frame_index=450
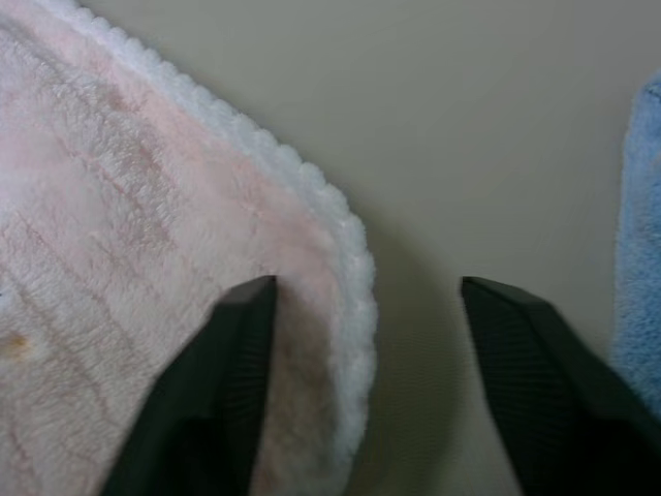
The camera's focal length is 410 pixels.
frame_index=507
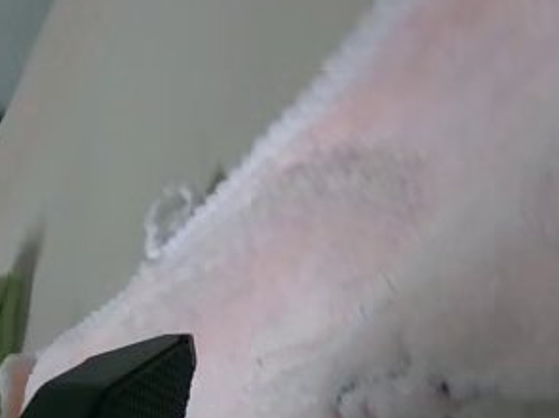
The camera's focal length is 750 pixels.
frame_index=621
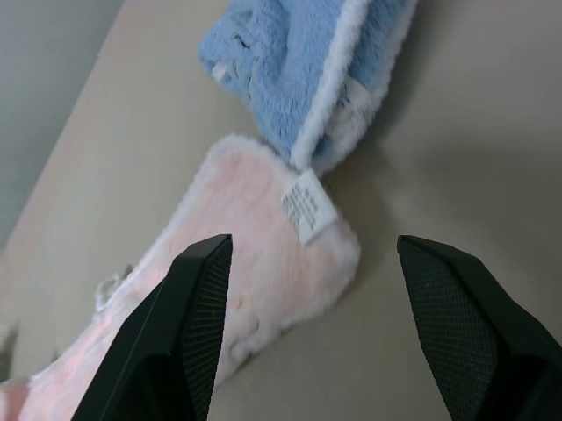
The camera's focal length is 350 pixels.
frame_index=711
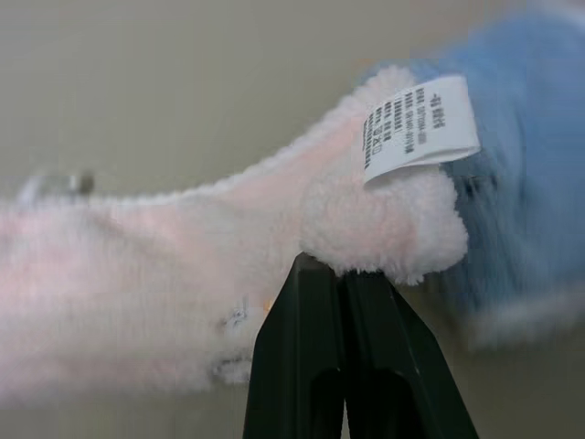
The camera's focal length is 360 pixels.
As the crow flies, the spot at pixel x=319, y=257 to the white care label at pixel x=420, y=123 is 38 mm.
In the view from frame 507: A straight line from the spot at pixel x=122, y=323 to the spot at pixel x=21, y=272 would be 337 mm long.
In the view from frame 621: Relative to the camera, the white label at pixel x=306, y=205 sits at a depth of 133 mm.
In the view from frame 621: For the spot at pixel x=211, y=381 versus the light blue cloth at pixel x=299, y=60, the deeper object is the light blue cloth at pixel x=299, y=60.
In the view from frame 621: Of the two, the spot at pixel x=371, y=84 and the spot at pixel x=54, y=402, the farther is the spot at pixel x=54, y=402.
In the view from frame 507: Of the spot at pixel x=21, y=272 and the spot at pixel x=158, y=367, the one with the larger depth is the spot at pixel x=21, y=272.
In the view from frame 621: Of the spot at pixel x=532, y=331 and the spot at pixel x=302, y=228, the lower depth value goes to the spot at pixel x=532, y=331.
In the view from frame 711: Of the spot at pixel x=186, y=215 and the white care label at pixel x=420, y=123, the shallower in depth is the white care label at pixel x=420, y=123.
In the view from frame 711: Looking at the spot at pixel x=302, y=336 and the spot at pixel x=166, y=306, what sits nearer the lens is the spot at pixel x=302, y=336.
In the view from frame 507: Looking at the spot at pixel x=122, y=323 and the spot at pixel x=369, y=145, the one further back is the spot at pixel x=122, y=323.
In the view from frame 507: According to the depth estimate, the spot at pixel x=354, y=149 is 176 mm from the camera.
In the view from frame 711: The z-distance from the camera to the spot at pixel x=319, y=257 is 76 mm.
